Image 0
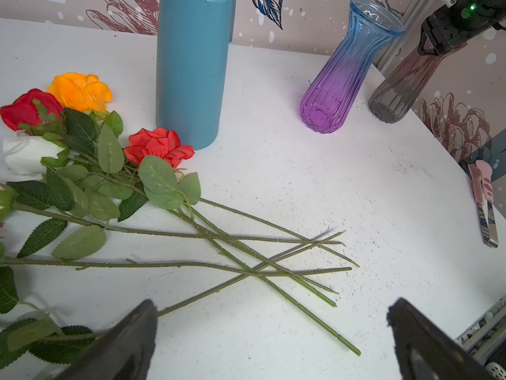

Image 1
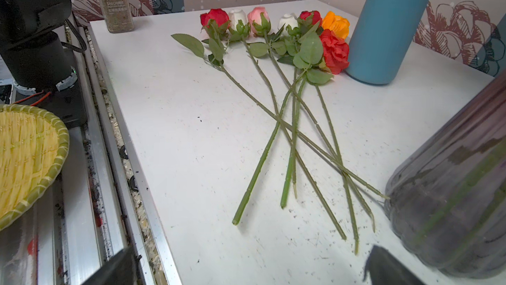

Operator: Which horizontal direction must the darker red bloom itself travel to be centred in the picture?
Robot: left
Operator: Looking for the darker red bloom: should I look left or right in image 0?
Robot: left
